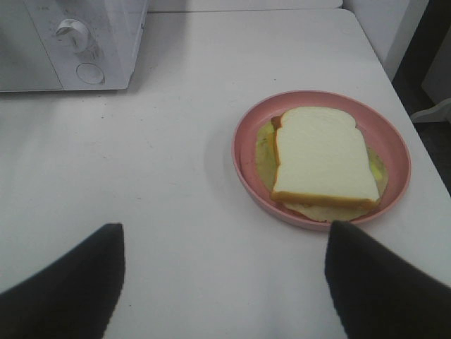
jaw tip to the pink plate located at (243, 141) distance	0.33 m.
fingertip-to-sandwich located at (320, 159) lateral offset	Right: 0.11 m.
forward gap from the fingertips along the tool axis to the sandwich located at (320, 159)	0.25 m.
